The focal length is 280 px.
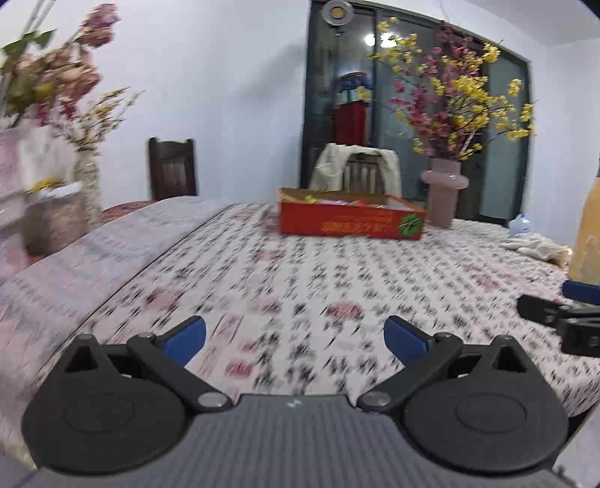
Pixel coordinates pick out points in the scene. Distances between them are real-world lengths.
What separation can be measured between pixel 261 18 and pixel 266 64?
0.419 m

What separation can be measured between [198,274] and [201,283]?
0.031 meters

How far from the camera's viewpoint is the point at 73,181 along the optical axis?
0.447 meters

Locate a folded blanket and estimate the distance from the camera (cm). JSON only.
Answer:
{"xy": [93, 255], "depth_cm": 36.5}

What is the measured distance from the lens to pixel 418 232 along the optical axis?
0.567 metres

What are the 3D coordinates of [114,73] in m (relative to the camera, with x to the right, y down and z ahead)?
(-0.541, -0.526, 0.581)

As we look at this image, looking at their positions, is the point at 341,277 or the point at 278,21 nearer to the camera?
the point at 341,277

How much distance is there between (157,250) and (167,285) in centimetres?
10.2

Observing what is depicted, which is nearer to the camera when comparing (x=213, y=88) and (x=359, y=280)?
(x=359, y=280)

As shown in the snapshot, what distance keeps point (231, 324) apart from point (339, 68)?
2.213 metres

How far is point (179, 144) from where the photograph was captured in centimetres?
112.2

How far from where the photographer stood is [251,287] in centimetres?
34.1

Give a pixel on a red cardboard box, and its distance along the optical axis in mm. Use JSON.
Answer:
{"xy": [350, 225], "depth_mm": 553}

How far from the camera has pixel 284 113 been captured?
1878mm

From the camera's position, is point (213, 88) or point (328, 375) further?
point (213, 88)

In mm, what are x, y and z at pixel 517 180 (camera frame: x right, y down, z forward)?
(2192, -676, 2060)

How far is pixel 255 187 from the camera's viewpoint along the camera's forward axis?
78.94 inches

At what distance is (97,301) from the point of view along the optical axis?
25.7 centimetres

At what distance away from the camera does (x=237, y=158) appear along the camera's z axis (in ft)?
6.273
